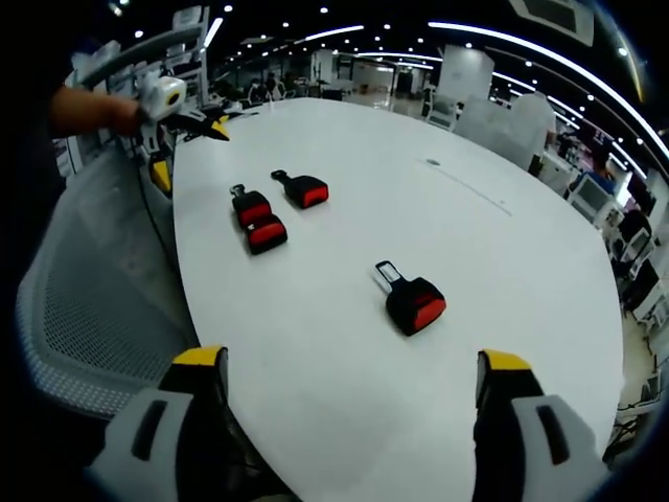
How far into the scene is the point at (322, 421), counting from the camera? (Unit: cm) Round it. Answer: 14 cm.
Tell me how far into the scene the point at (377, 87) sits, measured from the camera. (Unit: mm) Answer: 4195 mm.
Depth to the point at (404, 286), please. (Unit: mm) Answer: 213 mm.
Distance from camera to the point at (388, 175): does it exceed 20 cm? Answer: Yes.
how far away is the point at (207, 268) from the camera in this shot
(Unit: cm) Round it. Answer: 25 cm.
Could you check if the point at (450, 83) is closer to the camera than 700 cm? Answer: Yes.
